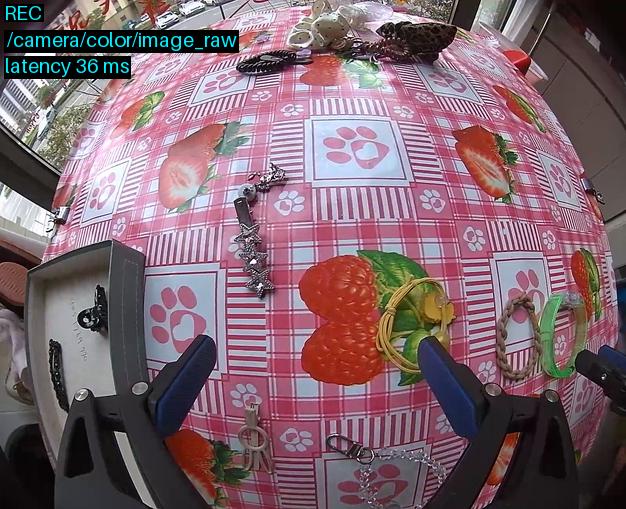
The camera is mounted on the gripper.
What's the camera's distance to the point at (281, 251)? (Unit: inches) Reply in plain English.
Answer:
It's roughly 6 inches from the lens.
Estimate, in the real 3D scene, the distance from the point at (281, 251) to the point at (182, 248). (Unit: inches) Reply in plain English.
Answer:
I'd say 3 inches.
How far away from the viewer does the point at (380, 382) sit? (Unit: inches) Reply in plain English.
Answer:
Somewhere near 5 inches.
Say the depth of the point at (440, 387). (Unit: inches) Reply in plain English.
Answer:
About 3 inches.
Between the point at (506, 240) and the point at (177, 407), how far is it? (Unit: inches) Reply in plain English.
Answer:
Close to 9 inches.
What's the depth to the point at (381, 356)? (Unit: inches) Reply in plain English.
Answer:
5 inches or so.
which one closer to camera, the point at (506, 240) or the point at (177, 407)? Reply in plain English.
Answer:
the point at (177, 407)
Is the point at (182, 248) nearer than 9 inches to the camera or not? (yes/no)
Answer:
yes
